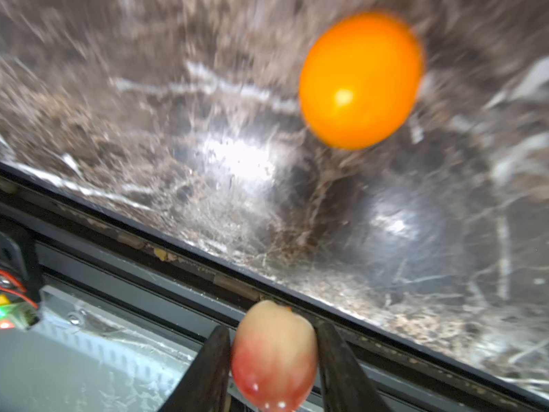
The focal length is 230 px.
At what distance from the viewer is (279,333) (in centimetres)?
8.7

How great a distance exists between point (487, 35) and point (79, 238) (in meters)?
0.22

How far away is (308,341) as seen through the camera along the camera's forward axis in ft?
0.29

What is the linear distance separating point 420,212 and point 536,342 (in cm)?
9.1

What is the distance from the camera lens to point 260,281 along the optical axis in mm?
155

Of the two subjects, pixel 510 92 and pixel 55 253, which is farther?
pixel 55 253

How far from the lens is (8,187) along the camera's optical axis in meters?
0.15

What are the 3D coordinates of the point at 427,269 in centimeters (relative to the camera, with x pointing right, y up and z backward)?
(7.1, -2.7, -10.8)

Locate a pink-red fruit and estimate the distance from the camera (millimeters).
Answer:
[274, 359], 82 millimeters

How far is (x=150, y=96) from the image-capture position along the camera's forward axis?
0.327ft

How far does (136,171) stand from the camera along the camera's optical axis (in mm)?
118

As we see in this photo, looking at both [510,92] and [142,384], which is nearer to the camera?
[510,92]

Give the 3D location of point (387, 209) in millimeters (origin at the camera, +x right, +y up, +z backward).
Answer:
(49, -2, -100)

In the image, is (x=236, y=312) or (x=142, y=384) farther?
(x=142, y=384)

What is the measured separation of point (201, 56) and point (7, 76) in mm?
101

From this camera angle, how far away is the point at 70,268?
160 millimetres

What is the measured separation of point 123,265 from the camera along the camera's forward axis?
5.80 inches

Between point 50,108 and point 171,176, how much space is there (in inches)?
2.60
